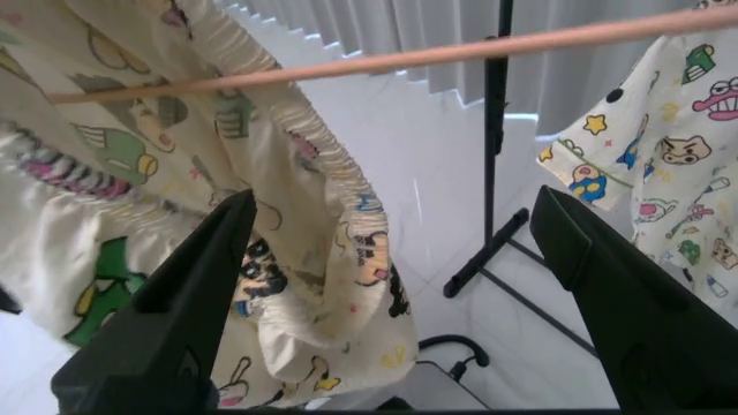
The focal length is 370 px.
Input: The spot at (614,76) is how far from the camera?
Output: Close to 113.4 centimeters.
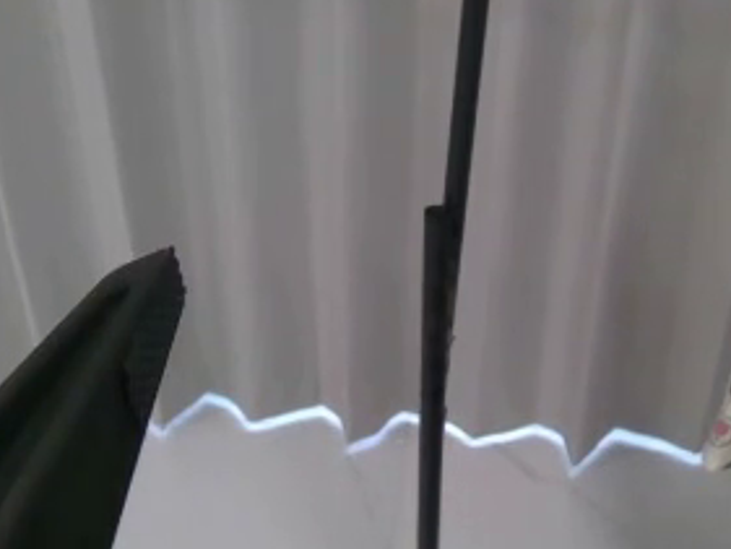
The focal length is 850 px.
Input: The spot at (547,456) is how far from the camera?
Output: Close to 149.1 centimeters.
